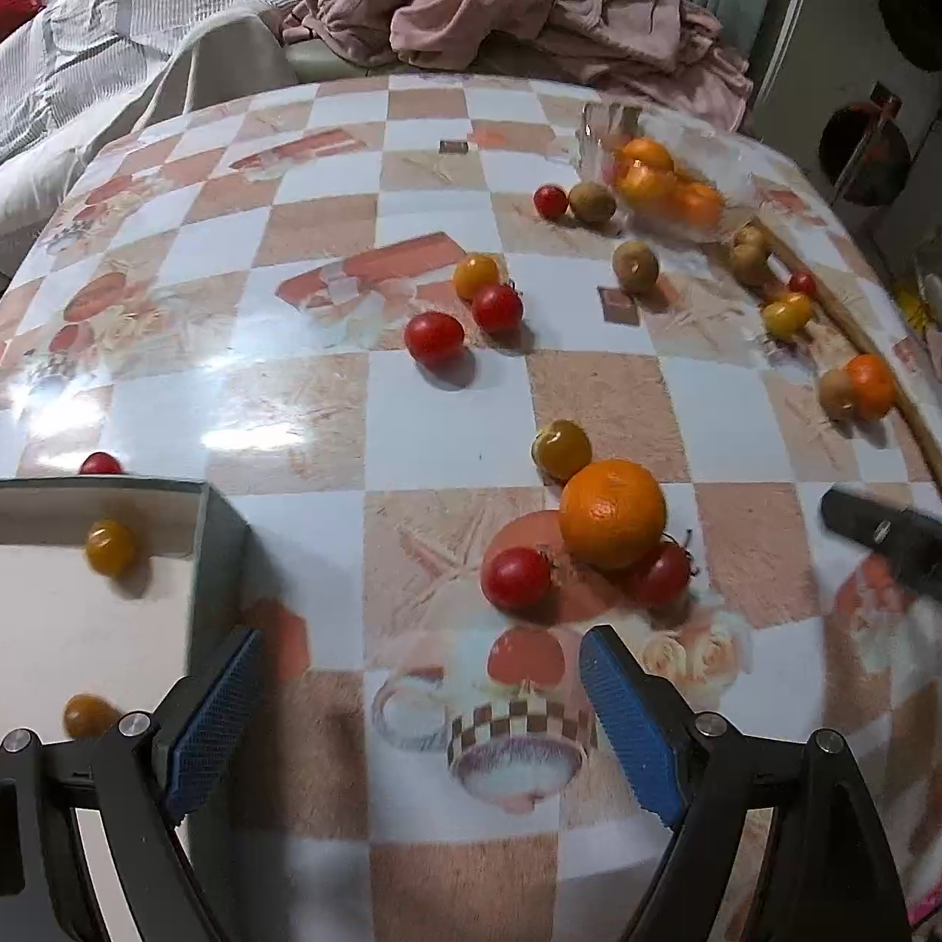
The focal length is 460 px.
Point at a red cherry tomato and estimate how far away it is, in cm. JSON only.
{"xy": [433, 336], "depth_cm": 16.9}
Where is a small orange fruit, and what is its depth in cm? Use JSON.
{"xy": [648, 152], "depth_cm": 20.6}
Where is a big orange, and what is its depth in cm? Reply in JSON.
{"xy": [611, 506], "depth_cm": 13.2}
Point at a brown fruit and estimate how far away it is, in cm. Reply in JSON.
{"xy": [590, 198], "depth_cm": 19.9}
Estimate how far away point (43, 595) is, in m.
0.149
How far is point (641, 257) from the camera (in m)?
0.179
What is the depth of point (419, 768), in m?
0.134
